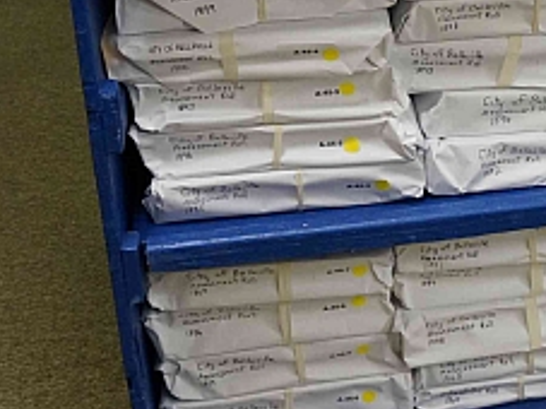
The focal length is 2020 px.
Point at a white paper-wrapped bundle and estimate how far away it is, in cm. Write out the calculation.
Position in the image: (277, 147)
Edge pixels: (140, 155), (419, 138)
Span in the image = √((419 - 140)² + (155 - 138)²) = 280 px
Physical span ≈ 35.3 cm
Depth = focal length · physical span / span in the image = 2020 · 35.3 / 280 = 254.7 cm
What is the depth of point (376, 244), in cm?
256.0
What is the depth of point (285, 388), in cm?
267.8
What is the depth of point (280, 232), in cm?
252.7
